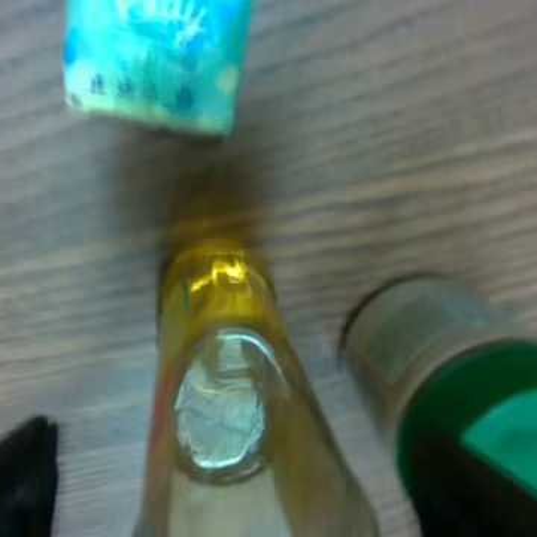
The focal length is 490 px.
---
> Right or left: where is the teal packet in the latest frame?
left
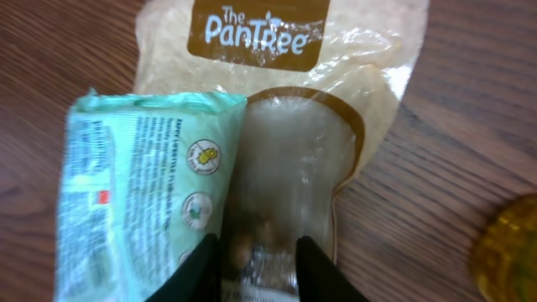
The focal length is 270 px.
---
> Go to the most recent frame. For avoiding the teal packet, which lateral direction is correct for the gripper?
right
